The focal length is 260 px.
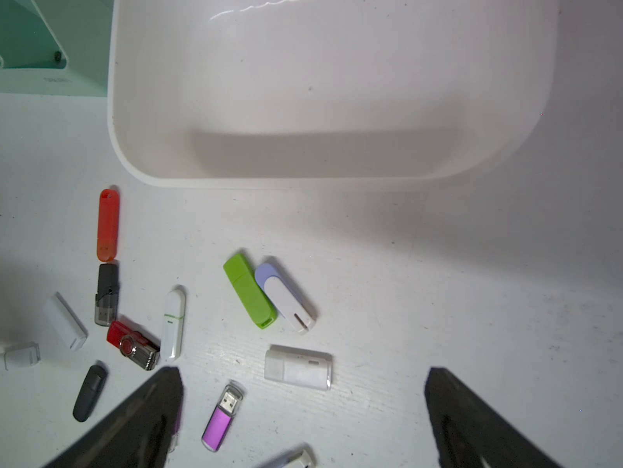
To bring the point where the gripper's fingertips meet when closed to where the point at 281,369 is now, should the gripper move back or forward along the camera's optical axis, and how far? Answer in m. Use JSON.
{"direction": "forward", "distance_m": 0.103}

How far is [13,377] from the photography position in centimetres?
25.6

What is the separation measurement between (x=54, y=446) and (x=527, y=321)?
0.426 m

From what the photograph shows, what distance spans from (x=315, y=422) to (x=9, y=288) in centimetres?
34.0

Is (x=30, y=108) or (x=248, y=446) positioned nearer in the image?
(x=248, y=446)

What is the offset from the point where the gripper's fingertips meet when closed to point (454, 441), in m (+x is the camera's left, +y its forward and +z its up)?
(-0.050, -0.011, -0.009)

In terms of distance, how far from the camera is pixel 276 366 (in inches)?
7.80

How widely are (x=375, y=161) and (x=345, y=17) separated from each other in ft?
0.337

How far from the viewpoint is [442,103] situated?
0.185 m

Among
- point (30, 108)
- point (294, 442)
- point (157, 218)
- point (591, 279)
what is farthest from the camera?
point (30, 108)

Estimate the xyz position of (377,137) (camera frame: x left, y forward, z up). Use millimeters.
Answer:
(-47, 192, 65)

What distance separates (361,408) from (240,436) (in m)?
0.102

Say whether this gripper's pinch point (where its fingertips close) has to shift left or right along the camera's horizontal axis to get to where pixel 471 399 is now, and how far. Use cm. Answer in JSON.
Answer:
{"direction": "right", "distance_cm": 5.1}

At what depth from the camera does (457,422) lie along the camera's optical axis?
0.081 meters

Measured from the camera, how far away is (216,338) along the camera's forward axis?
21.6 cm

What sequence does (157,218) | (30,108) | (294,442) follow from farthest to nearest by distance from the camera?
(30,108)
(157,218)
(294,442)

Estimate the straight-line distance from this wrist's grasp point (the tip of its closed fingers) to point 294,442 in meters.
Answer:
0.147

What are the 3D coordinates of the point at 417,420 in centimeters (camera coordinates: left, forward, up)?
(-7.2, 18.7, -12.0)

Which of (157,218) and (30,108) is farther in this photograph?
(30,108)

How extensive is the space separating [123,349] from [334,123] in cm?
25.1

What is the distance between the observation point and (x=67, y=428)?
9.53 inches

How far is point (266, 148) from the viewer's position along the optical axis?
20.7 cm

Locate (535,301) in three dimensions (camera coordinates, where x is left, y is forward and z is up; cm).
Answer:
(-14.1, 17.6, -4.0)

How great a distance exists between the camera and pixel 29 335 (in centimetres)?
25.2

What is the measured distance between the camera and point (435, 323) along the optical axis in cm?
18.5

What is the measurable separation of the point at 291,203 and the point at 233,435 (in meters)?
0.183

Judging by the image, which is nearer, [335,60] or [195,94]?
[335,60]
